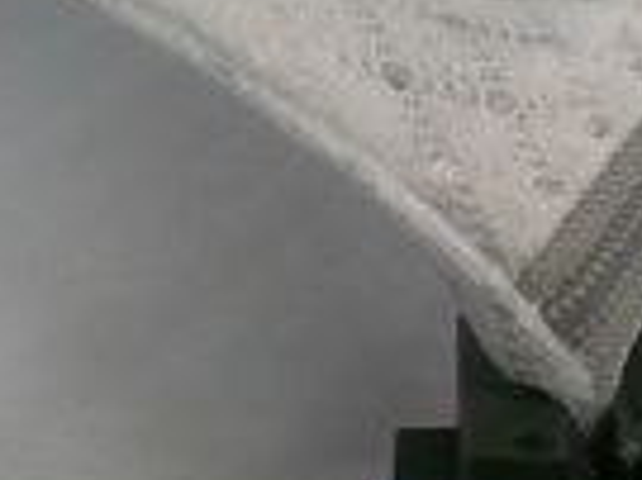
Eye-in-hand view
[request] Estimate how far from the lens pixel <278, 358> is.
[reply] 115mm
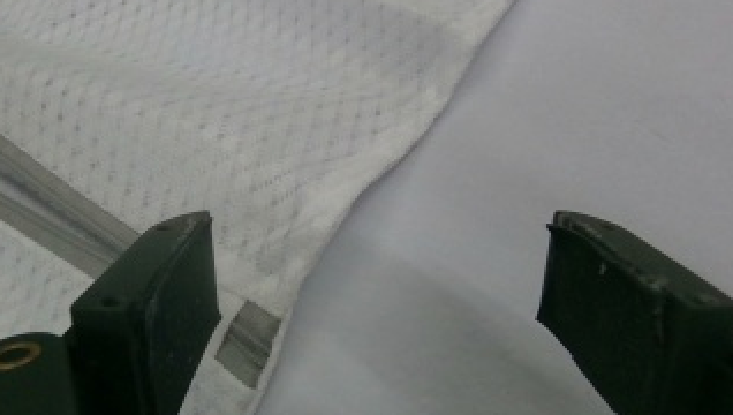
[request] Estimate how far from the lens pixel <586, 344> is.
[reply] 85mm
